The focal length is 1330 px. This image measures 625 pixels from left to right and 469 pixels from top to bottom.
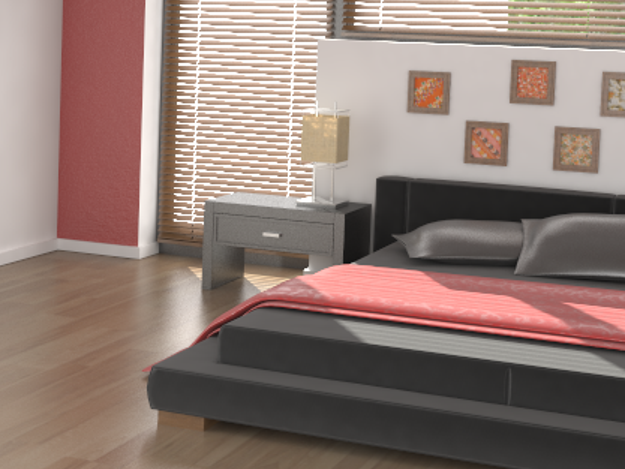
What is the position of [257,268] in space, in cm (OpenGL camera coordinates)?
(-29, -18, -691)

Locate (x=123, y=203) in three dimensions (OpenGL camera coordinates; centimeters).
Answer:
(-100, 17, -704)

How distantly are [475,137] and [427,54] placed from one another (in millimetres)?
448

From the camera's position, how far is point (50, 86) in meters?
6.98

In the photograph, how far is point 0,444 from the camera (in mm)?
3963

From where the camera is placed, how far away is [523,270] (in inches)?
211

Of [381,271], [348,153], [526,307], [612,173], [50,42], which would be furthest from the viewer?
[50,42]

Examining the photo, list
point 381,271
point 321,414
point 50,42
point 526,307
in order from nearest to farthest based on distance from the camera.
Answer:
point 321,414 < point 526,307 < point 381,271 < point 50,42

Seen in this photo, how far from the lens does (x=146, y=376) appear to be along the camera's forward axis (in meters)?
4.77

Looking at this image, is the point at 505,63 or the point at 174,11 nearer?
the point at 505,63

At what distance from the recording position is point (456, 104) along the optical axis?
625 cm

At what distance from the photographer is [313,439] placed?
164 inches

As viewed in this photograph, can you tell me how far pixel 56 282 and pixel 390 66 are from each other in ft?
6.24

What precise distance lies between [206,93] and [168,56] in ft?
0.95

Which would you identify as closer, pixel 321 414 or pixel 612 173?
pixel 321 414

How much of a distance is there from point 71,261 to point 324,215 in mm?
1554

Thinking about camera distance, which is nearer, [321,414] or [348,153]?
[321,414]

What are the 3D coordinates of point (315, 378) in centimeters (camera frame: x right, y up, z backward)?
(1, -44, -415)

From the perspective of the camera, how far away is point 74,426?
417 centimetres

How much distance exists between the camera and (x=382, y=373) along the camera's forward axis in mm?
4094

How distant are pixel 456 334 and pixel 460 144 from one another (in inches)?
83.8

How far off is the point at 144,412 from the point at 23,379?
0.56 m

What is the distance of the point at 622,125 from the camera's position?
6.00m
